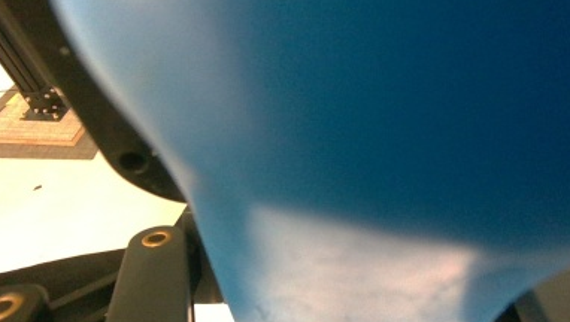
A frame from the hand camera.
is pixel (30, 96) further away than 90 centimeters from cam
(yes/no)
yes
What's the distance to pixel (55, 212) from the camera position? Report lengths in cm. Tell me briefly.
Relative to the camera, pixel (55, 212) sits at a depth of 117 centimeters.
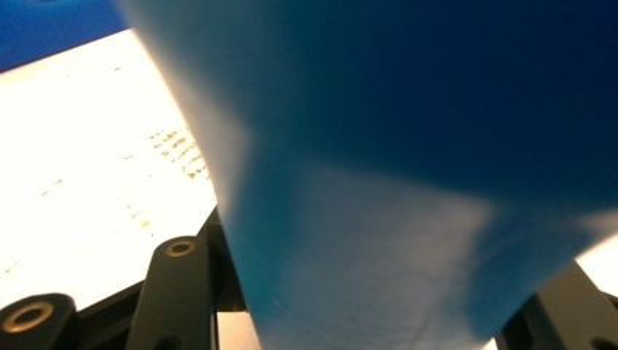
is pixel (96, 207) further away than 9 centimeters from cam
(yes/no)
yes
What's the distance to pixel (60, 188) from the camera position? Report lengths in cm. Tell me briefly.
Relative to the camera, pixel (60, 188) sits at a depth of 21 centimeters.
